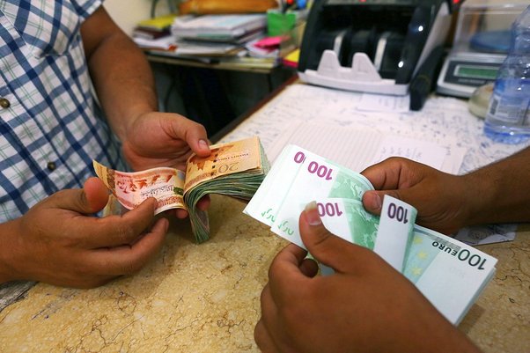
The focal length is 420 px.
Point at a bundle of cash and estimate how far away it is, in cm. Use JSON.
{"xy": [376, 233], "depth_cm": 29.5}
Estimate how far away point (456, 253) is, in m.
0.288
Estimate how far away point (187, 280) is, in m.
0.328
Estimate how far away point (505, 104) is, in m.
0.406
